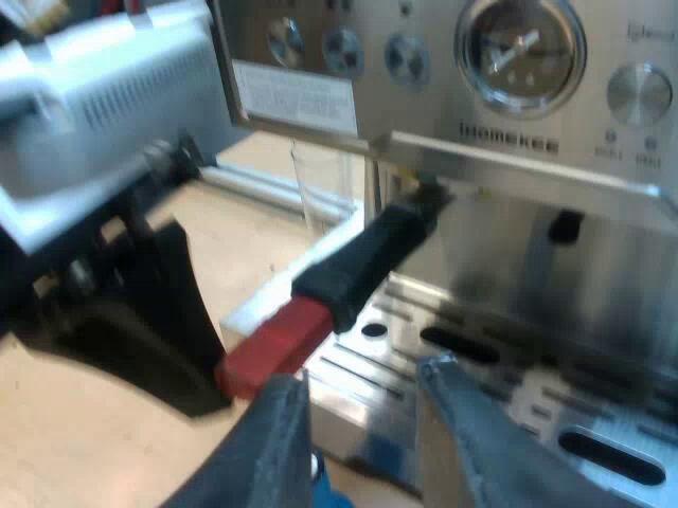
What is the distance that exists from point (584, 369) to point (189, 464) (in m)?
0.267

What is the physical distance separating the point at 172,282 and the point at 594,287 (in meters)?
0.263

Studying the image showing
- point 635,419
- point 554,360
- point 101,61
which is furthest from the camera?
point 554,360

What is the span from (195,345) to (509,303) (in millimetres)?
256

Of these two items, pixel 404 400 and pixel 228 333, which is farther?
pixel 228 333

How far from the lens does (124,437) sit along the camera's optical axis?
1.532 feet

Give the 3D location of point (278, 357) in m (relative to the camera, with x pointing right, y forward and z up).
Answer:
(-0.027, 0.246, -0.035)

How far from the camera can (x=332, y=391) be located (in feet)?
1.340

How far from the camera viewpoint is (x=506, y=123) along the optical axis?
0.243m

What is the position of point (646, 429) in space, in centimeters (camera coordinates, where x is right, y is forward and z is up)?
(16.6, 36.5, -9.1)

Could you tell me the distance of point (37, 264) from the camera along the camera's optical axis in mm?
201

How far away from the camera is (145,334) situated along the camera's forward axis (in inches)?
9.01

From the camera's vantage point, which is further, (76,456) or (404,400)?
(76,456)

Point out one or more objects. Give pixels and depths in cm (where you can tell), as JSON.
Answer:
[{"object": "round gauge", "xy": [521, 48], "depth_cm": 22.4}, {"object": "measuring glass", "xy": [323, 191]}, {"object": "slotted drip tray", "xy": [509, 407]}]

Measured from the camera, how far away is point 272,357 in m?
0.246

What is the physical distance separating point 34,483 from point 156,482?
85 mm

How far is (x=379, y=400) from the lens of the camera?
398 millimetres

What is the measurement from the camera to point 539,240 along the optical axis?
0.397 meters
